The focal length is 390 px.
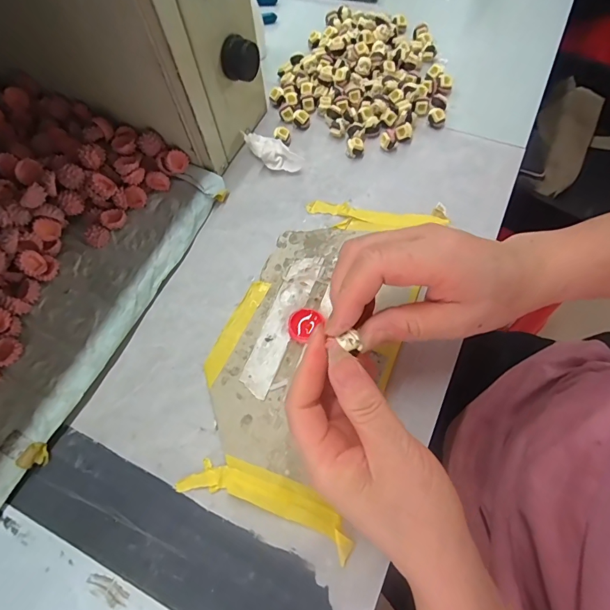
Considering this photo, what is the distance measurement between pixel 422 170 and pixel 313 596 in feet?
1.11

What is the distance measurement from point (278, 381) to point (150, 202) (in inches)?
7.87

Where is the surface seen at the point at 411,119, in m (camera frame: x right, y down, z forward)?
(0.102, -0.177, 0.370)

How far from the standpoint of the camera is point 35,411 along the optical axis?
0.27 m

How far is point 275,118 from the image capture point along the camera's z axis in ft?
1.28

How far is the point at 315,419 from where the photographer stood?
0.21 meters

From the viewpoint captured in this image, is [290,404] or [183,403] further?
[183,403]

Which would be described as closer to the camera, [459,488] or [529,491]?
[529,491]

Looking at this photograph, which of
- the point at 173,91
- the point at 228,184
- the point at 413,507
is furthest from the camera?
the point at 228,184

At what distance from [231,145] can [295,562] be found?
0.34m

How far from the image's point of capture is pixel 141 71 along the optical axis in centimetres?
28.0

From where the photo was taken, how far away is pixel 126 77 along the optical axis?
292 mm

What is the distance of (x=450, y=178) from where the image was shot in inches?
13.75

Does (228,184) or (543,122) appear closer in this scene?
(228,184)

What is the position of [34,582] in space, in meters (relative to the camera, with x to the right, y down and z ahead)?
(-0.163, 0.167, 0.234)

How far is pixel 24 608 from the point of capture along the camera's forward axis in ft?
0.75

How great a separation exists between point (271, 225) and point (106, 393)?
18.7cm

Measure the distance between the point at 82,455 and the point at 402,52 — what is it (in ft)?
1.52

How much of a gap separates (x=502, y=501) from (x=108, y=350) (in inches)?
12.99

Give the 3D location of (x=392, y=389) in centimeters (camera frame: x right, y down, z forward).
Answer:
(6.2, 6.0, 27.4)

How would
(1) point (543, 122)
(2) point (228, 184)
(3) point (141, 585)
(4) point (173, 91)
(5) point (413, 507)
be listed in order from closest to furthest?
(5) point (413, 507) < (3) point (141, 585) < (4) point (173, 91) < (2) point (228, 184) < (1) point (543, 122)

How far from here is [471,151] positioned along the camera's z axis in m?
0.36

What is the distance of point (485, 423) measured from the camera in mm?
389
